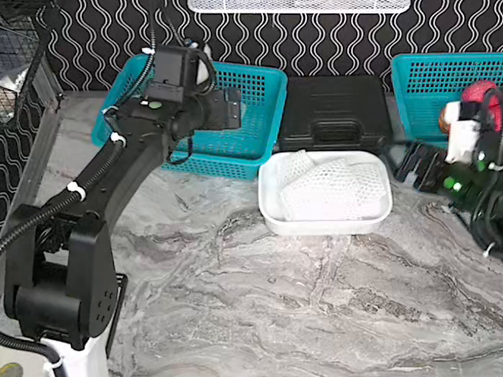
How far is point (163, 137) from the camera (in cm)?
65.8
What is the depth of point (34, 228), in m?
0.504
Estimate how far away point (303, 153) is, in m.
1.024
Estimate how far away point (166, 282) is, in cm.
94.4
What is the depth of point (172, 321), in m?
0.910
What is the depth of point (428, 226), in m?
1.016
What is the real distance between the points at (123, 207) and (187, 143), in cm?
26.3
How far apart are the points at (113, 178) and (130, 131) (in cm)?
7.0
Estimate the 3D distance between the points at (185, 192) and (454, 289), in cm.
53.8
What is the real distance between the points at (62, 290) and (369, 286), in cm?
56.7
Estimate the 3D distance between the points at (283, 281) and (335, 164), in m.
0.228
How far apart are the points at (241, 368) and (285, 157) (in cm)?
38.8
